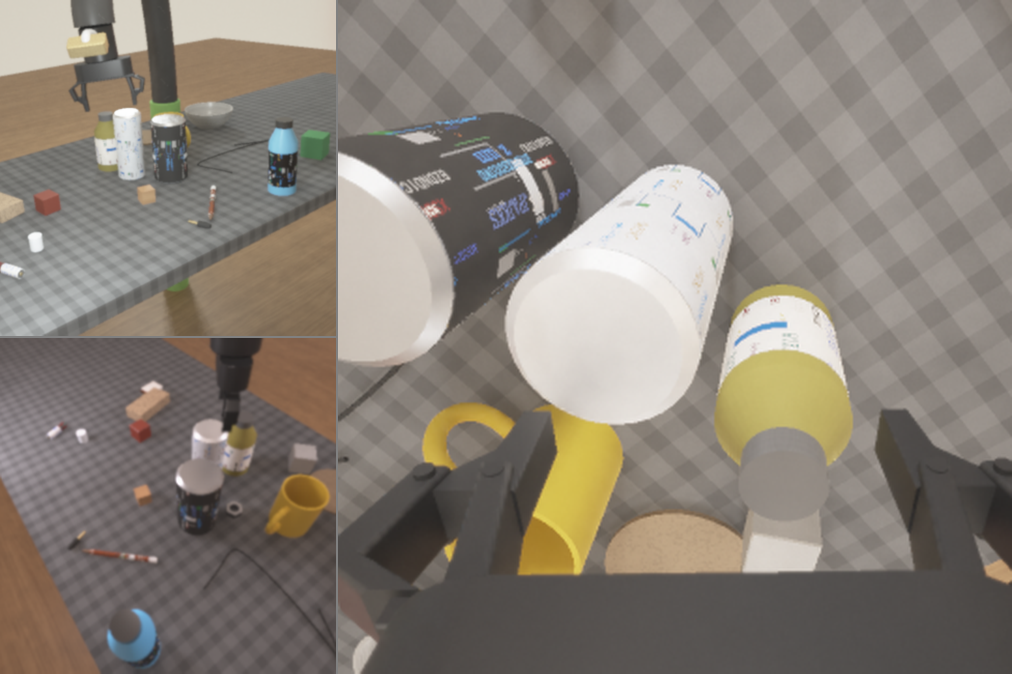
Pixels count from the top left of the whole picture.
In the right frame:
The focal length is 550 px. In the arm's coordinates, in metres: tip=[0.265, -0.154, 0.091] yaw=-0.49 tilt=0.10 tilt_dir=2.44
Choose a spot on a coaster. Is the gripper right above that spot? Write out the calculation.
Coaster: at (674, 543)
Going straight down, the gripper lands at: (744, 265)
Gap right in the picture ≈ -0.042 m
Gap up in the picture ≈ -0.188 m
Picture right, in the arm's axes = (cos(yaw), sin(yaw)) = (cos(-0.49), sin(-0.49)) = (0.882, -0.471)
Picture up, in the arm's axes = (-sin(yaw), cos(yaw)) = (0.471, 0.882)
Move = gap right × picture right + gap up × picture up = -0.042 × (0.882, -0.471) + (-0.188) × (0.471, 0.882) = (-0.126, -0.146) m
Target = tip + move = (0.265, -0.154) + (-0.126, -0.146) = (0.139, -0.300) m
Length of the move = √((-0.126)² + (-0.146)²) = 0.193 m
Lined up (within 0.02 m)? 0.193 ≥ 0.02, so no
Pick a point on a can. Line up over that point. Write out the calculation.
Can: at (625, 300)
Going straight down, the gripper lands at: (744, 265)
Gap right in the picture ≈ -0.024 m
Gap up in the picture ≈ 0.036 m (as if seen from straight overhead; perspective puts the point's pixel below the landing spot)
Picture right, in the arm's axes = (cos(yaw), sin(yaw)) = (cos(-0.49), sin(-0.49)) = (0.882, -0.471)
Picture up, in the arm's axes = (-sin(yaw), cos(yaw)) = (0.471, 0.882)
Move = gap right × picture right + gap up × picture up = -0.024 × (0.882, -0.471) + 0.036 × (0.471, 0.882) = (-0.004, 0.043) m
Target = tip + move = (0.265, -0.154) + (-0.004, 0.043) = (0.261, -0.111) m
Length of the move = √((-0.004)² + 0.043²) = 0.043 m
Lined up before moving (within 0.02 m)? 0.043 ≥ 0.02, so no
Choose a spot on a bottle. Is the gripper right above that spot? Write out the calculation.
Bottle: at (782, 401)
Going straight down, the gripper lands at: (744, 265)
Gap right in the picture ≈ 0.018 m
Gap up in the picture ≈ -0.017 m
Picture right, in the arm's axes = (cos(yaw), sin(yaw)) = (cos(-0.49), sin(-0.49)) = (0.882, -0.471)
Picture up, in the arm's axes = (-sin(yaw), cos(yaw)) = (0.471, 0.882)
Move = gap right × picture right + gap up × picture up = 0.018 × (0.882, -0.471) + (-0.017) × (0.471, 0.882) = (0.008, -0.023) m
Target = tip + move = (0.265, -0.154) + (0.008, -0.023) = (0.273, -0.177) m
Length of the move = √(0.008² + (-0.023)²) = 0.024 m
Lined up (within 0.02 m)? 0.024 ≥ 0.02, so no
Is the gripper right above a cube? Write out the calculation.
Cube: at (780, 543)
Going straight down, the gripper lands at: (744, 265)
Gap right in the picture ≈ 0.024 m
Gap up in the picture ≈ -0.146 m
Picture right, in the arm's axes = (cos(yaw), sin(yaw)) = (cos(-0.49), sin(-0.49)) = (0.882, -0.471)
Picture up, in the arm's axes = (-sin(yaw), cos(yaw)) = (0.471, 0.882)
Move = gap right × picture right + gap up × picture up = 0.024 × (0.882, -0.471) + (-0.146) × (0.471, 0.882) = (-0.048, -0.140) m
Target = tip + move = (0.265, -0.154) + (-0.048, -0.140) = (0.217, -0.294) m
Length of the move = √((-0.048)² + (-0.140)²) = 0.148 m
Lined up (within 0.02 m)? 0.148 ≥ 0.02, so no
